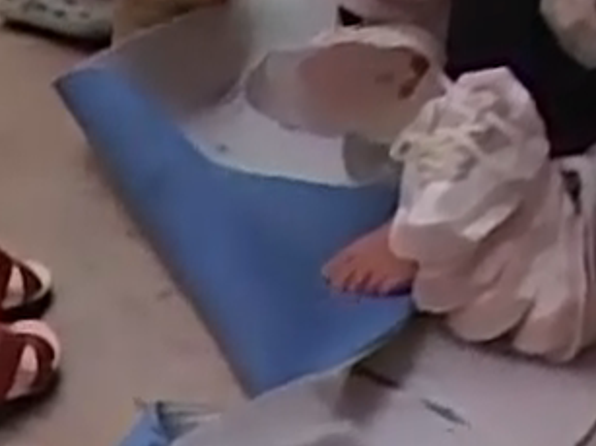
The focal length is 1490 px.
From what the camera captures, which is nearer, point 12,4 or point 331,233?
point 331,233

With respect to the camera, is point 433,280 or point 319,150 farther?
point 319,150

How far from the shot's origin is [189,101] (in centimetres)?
226.1

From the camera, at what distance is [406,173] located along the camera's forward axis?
5.255 feet

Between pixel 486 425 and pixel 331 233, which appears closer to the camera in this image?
pixel 486 425

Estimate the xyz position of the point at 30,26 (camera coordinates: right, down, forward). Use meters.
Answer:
(-0.447, -0.329, 2.480)

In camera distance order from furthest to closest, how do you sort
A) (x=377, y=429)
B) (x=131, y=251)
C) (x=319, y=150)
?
(x=319, y=150) > (x=131, y=251) > (x=377, y=429)

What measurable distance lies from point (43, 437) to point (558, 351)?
0.53m

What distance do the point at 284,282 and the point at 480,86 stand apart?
13.77 inches

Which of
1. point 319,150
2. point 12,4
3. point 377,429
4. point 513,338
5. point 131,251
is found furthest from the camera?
point 12,4

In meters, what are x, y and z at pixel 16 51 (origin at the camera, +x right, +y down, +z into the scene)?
(-0.462, -0.282, 2.438)

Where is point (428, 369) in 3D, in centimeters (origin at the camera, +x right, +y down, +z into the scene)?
(13.0, 14.7, 150.1)

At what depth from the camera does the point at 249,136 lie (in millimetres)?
2008

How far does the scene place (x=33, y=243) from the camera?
1689 millimetres

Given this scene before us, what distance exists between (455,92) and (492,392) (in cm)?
34.0

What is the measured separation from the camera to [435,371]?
4.921 feet

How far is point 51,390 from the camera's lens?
1.43 m

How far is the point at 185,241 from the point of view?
180.2cm

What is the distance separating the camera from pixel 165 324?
1.58 m

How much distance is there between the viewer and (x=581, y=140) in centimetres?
172.8

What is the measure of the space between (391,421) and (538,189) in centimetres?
31.5

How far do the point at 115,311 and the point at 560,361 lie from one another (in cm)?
46.7

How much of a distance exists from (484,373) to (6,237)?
22.44 inches
